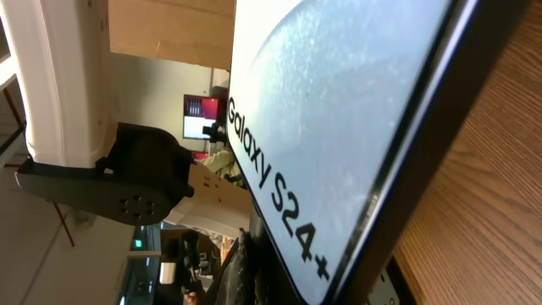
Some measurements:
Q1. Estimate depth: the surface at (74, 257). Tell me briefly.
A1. 335.9 cm, roughly.

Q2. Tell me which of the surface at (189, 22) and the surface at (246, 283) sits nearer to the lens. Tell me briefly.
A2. The surface at (246, 283) is closer to the camera.

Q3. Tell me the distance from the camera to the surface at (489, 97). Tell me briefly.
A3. 30.4 cm from the camera.

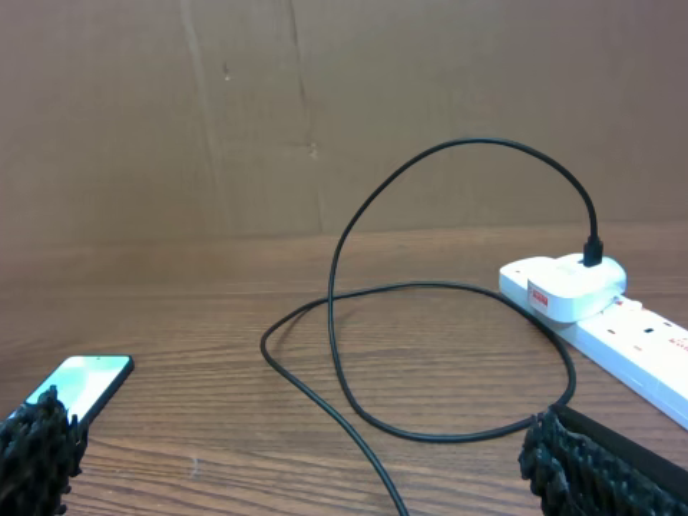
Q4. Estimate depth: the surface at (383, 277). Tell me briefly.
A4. 52.8 cm, roughly.

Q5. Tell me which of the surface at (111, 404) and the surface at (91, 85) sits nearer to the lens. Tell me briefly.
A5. The surface at (111, 404) is closer to the camera.

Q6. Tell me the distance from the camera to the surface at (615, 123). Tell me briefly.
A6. 54.3 cm from the camera.

